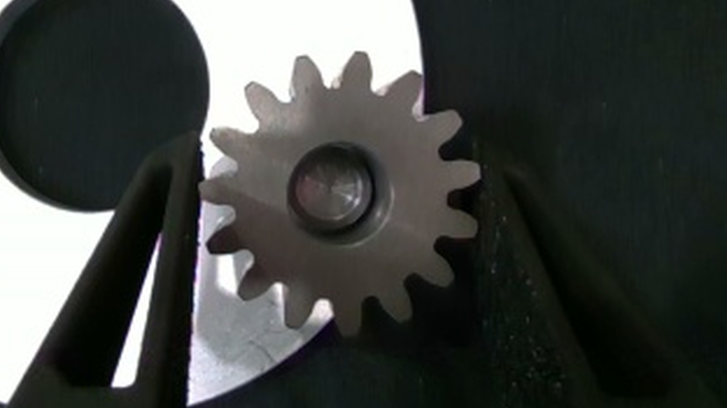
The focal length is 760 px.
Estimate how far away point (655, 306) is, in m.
0.157
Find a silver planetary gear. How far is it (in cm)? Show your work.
Location: (343, 183)
Edge pixels: (334, 310), (345, 66)
Size in pixels = √((345 − 334)² + (310 − 66)²) = 244 px
Actual size ≈ 3.8 cm
Depth = focal length × actual size ÷ size in pixels = 760 × 3.8 ÷ 244 = 11.8 cm
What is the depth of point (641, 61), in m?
0.156
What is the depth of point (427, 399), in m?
0.160
